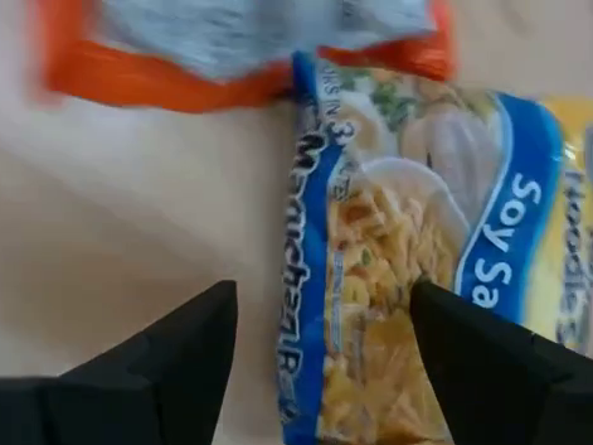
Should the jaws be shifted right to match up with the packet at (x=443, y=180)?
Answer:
Yes.
